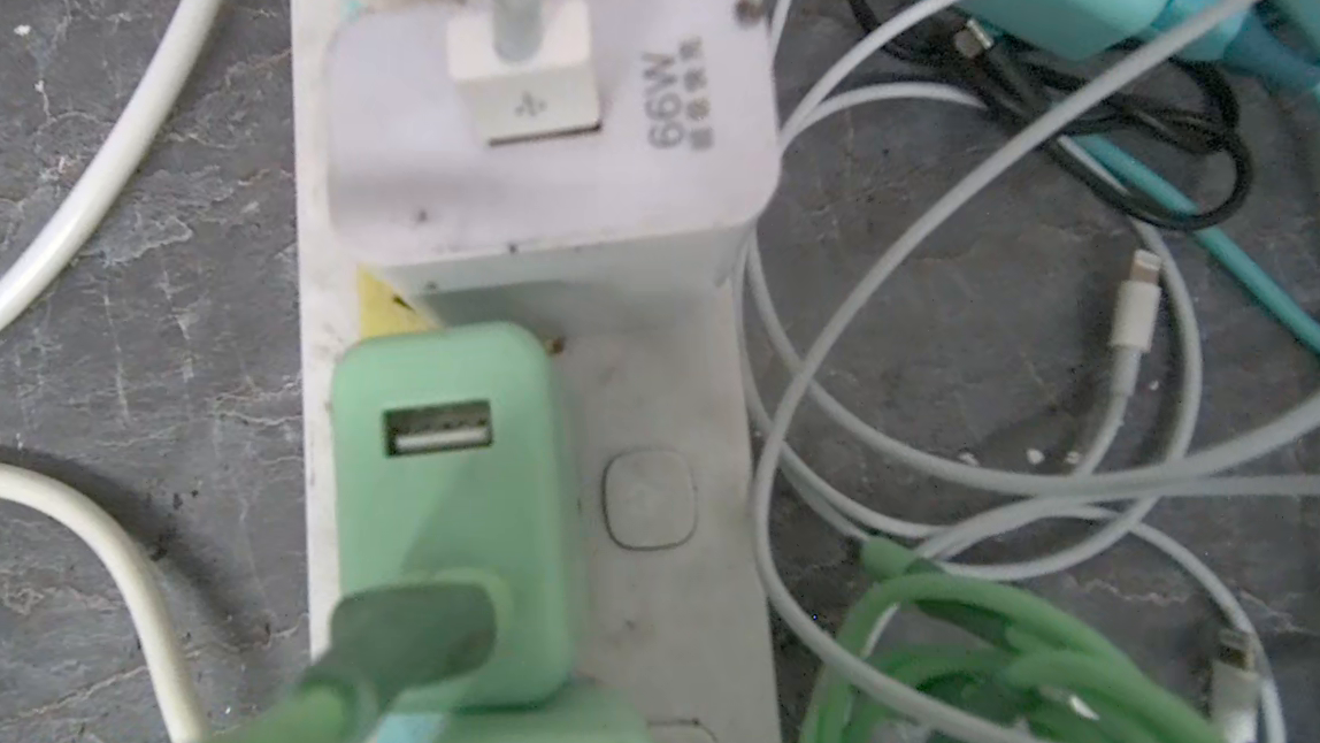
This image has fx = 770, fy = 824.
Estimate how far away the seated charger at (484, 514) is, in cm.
8.4
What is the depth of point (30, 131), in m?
0.176
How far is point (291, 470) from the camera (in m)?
0.165
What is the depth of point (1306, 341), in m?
0.158
